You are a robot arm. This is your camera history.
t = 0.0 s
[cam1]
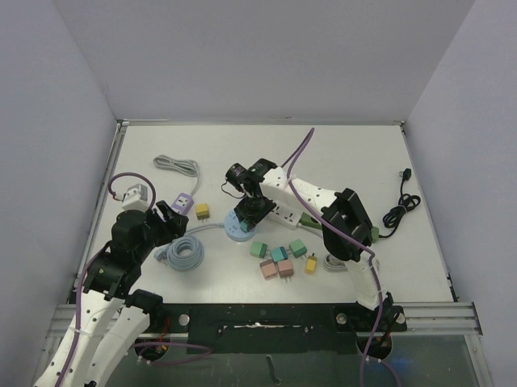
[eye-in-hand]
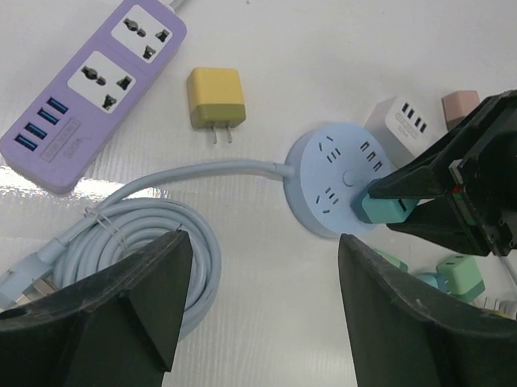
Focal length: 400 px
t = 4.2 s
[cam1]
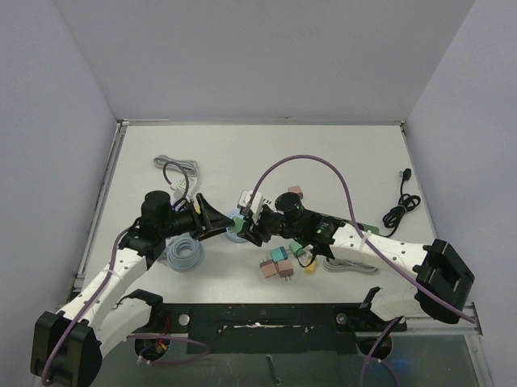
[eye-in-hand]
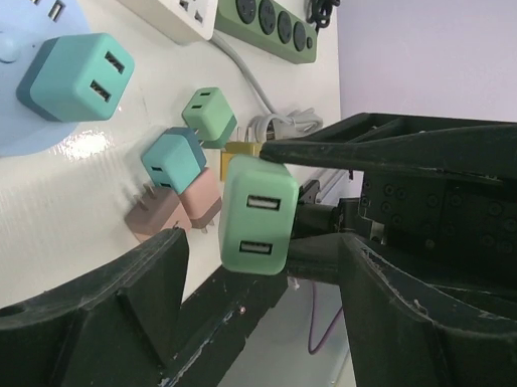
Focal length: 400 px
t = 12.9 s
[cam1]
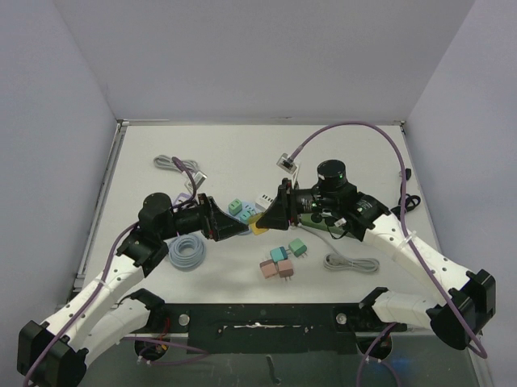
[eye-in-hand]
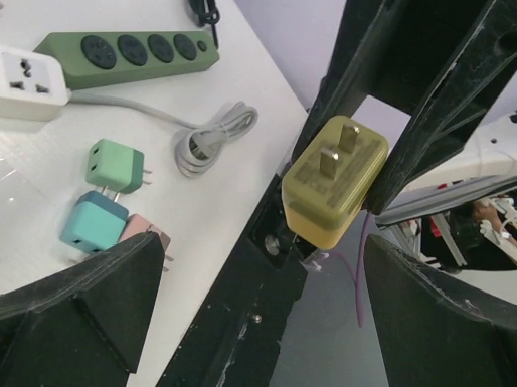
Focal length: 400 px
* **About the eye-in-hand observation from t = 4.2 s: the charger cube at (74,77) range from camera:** 186 mm.
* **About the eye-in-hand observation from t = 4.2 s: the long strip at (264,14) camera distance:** 415 mm.
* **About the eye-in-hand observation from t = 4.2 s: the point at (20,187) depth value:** 239 mm.
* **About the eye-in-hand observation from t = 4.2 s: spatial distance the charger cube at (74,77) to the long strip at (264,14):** 281 mm.
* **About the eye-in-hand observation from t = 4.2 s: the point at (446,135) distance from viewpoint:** 157 mm.
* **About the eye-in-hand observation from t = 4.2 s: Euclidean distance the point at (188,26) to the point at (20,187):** 173 mm.
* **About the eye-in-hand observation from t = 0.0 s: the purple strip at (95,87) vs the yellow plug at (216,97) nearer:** The purple strip.
